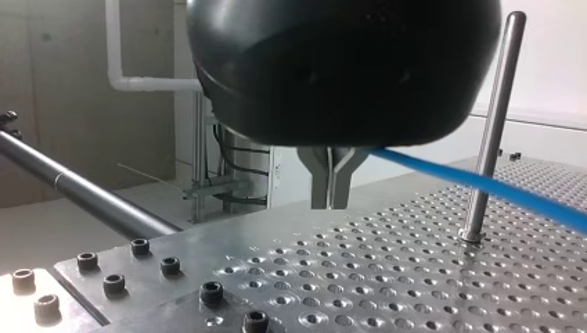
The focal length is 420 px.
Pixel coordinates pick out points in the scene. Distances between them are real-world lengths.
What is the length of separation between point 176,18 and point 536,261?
2448 millimetres

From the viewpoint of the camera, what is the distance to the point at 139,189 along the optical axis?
2.385 m

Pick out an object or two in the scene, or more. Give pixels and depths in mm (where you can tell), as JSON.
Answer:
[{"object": "cable", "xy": [485, 186]}, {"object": "upright metal post", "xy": [493, 125], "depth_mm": 287}]

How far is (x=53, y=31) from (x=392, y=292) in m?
2.233

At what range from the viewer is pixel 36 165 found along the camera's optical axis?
1.615 feet

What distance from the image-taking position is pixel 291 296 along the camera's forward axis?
21.1 cm

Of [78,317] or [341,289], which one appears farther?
[341,289]

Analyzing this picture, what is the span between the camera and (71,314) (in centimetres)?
18.0

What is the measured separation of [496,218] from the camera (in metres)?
0.365

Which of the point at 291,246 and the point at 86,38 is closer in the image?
the point at 291,246

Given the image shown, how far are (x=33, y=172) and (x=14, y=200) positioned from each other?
1.891 meters

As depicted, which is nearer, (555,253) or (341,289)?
(341,289)

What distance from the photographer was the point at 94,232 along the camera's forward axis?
185.8 cm

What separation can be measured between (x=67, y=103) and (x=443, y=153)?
1.801 m

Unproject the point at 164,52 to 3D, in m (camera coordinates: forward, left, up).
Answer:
(2.367, 0.753, 0.715)

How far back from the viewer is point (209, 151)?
212.5 cm

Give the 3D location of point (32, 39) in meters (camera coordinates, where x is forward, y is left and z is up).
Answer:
(1.901, 1.201, 0.632)

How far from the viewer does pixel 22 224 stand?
1.879 metres
